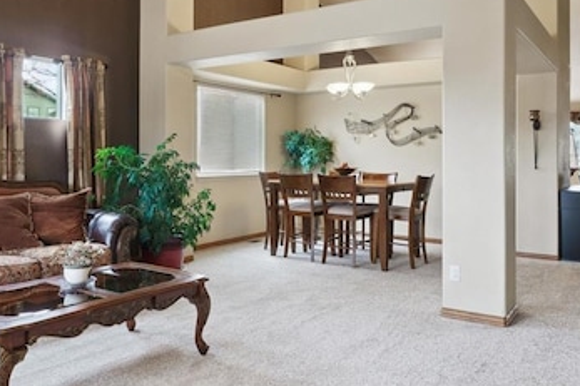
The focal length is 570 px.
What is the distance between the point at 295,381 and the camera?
312cm

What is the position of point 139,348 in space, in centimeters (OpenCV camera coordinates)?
(-95, 96, 356)

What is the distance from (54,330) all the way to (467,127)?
123 inches

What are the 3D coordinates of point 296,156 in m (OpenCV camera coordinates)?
(0.09, -0.57, 8.64)

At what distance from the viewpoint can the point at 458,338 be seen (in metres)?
3.94

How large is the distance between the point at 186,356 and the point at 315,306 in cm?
143

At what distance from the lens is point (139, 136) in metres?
6.29

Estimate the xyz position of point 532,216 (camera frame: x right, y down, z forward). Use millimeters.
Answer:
(2807, 250, 6883)

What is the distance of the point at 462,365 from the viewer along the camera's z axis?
3.46 meters

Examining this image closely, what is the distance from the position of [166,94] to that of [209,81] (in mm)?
1214

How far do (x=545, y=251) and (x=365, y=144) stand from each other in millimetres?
2818

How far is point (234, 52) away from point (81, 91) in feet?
5.28

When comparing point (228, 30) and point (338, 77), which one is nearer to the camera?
point (228, 30)

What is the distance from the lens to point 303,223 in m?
7.36

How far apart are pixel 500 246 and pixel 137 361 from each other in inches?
102

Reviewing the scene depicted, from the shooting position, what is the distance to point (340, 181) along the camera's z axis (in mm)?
6212

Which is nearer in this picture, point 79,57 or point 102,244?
point 102,244

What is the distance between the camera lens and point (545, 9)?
6356 millimetres

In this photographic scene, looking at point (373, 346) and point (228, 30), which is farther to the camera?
point (228, 30)

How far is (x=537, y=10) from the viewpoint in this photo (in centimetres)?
642

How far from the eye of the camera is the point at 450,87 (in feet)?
14.1

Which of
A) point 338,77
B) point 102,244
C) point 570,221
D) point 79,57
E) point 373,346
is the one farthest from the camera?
point 338,77

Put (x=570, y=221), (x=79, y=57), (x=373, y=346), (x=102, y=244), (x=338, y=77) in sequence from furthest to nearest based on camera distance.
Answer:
(x=338, y=77), (x=570, y=221), (x=79, y=57), (x=102, y=244), (x=373, y=346)
